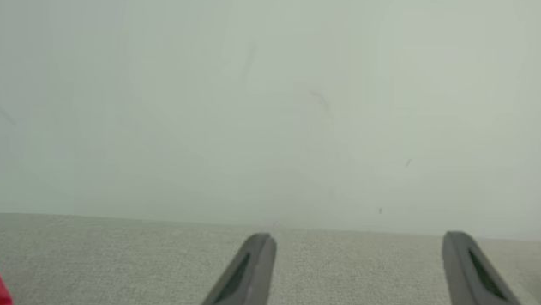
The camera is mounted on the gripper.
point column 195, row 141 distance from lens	63.9 cm
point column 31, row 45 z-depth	58.9 cm
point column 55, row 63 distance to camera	59.8 cm
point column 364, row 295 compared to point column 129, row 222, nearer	point column 364, row 295
